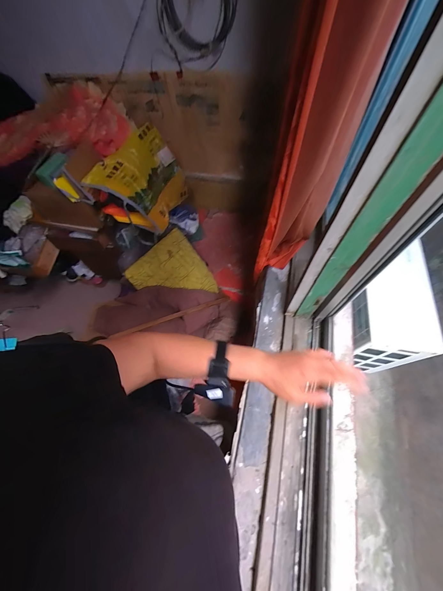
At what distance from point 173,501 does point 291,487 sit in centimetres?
63.2

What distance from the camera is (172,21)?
1221mm

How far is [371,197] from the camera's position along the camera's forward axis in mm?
387

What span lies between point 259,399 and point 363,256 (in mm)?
572

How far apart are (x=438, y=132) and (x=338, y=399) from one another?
773mm

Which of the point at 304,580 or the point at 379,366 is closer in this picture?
the point at 304,580

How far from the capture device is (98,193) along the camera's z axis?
45.86 inches

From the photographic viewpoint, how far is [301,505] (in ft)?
2.19

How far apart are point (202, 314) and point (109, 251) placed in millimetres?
778

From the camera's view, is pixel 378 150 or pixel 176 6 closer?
pixel 378 150

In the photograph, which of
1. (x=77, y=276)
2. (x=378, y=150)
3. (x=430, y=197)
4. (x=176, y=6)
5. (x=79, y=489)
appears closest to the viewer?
(x=79, y=489)

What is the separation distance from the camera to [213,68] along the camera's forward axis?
46.71 inches

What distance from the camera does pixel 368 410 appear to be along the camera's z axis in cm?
174.2

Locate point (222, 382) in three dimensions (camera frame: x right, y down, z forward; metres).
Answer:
(0.002, 0.151, 0.402)

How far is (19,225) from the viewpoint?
1.42m

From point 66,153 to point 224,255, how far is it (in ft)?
3.62

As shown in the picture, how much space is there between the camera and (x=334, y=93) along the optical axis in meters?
0.48

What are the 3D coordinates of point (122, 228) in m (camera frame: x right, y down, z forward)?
(-0.618, -0.415, 1.439)

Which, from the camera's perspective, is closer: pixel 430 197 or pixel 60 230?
pixel 430 197

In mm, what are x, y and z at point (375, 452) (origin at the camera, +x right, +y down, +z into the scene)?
(1071, 1091, 1611)

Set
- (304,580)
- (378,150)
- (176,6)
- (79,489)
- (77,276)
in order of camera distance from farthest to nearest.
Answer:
(77,276)
(176,6)
(304,580)
(378,150)
(79,489)

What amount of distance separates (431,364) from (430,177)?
1.58m

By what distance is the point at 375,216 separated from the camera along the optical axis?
416mm
